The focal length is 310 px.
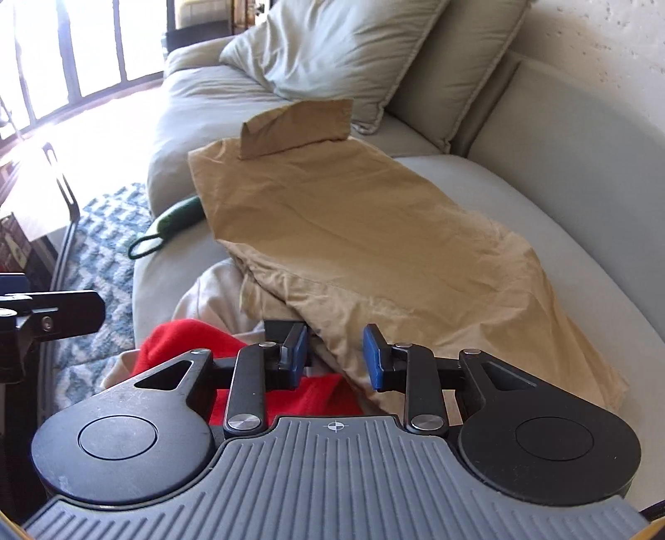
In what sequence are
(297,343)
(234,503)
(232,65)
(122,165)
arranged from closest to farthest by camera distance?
(234,503) → (297,343) → (232,65) → (122,165)

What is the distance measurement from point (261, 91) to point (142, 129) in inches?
44.21

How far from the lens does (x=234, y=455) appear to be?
0.154 feet

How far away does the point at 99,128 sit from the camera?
1.411 m

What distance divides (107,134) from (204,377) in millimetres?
1993

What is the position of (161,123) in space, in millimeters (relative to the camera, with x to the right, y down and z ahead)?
(-394, -315, 552)

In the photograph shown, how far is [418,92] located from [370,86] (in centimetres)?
11.3

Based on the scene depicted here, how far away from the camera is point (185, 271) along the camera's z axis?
0.266 metres

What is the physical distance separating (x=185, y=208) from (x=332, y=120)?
0.613 feet

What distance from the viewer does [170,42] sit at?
183.3 centimetres

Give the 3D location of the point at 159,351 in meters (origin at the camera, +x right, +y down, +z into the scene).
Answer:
(-0.086, 0.041, 0.126)

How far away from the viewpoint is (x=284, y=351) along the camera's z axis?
0.311 feet

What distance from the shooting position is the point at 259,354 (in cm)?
8.7

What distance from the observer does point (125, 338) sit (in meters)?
0.576

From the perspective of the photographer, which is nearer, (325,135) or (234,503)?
(234,503)

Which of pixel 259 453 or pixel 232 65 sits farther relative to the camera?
pixel 232 65

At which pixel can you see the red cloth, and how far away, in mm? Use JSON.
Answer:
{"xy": [183, 341], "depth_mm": 134}

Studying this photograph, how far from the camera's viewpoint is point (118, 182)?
984 mm
